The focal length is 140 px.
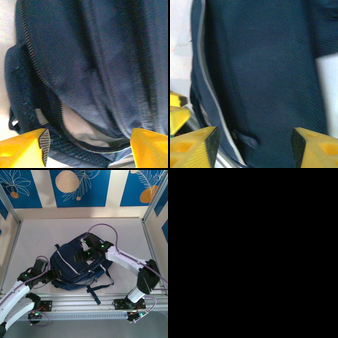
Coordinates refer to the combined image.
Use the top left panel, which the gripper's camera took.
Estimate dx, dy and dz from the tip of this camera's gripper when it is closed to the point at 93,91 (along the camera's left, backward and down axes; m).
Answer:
(-0.003, -0.016, -0.028)

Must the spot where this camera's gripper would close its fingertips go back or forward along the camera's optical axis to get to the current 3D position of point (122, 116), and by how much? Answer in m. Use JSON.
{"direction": "forward", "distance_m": 0.024}

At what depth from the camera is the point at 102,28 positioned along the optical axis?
9.1 centimetres

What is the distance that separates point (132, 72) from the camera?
10.5 cm

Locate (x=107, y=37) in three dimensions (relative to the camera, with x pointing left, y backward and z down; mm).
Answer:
(-16, -94, -32)

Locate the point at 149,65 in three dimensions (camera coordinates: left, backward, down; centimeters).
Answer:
(-4.7, -9.8, -1.3)

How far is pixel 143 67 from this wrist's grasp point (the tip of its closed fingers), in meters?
0.061

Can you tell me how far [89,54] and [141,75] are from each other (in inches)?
1.69

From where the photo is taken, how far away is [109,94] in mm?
109

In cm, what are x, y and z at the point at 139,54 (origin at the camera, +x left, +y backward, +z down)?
(-4.0, -9.7, -2.1)

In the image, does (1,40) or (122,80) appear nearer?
(122,80)

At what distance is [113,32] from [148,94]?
5.6cm

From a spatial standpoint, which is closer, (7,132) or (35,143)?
(35,143)

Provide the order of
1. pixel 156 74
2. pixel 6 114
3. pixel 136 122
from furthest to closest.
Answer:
pixel 6 114, pixel 136 122, pixel 156 74

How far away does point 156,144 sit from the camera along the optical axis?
68 millimetres

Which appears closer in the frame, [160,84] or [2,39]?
[160,84]

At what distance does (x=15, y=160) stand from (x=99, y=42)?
3.17 inches

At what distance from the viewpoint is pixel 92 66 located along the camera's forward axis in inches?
4.06

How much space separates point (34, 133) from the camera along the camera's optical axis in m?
0.083

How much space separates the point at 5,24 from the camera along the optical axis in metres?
0.127

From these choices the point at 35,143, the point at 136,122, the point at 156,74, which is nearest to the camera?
the point at 35,143

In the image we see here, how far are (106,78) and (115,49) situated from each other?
0.022 metres

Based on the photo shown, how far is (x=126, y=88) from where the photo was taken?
0.357ft

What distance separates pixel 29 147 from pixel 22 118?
54 mm

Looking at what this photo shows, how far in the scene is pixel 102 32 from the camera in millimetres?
92

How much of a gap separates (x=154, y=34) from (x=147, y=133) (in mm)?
63

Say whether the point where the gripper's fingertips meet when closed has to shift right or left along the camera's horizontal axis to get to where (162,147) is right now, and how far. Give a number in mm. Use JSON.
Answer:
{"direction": "right", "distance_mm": 37}
